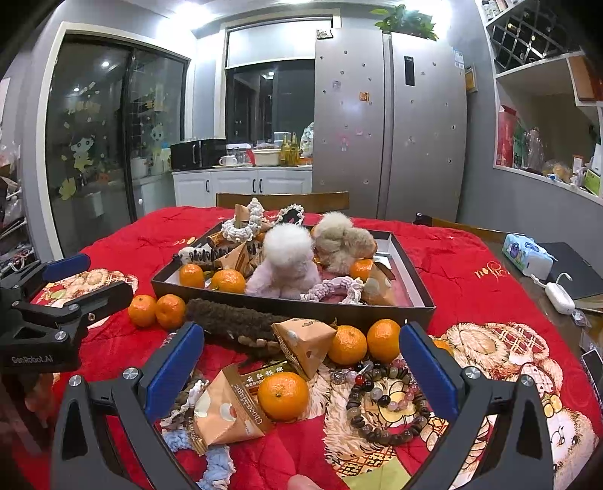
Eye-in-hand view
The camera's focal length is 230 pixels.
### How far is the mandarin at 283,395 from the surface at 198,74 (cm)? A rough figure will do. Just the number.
275

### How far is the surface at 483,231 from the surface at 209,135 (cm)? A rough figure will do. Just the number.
237

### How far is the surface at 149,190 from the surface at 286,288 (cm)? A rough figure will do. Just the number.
212

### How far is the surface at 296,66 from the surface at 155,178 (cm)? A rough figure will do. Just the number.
170

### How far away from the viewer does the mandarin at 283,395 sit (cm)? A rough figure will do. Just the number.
14

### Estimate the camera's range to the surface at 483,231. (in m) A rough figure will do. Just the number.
0.60

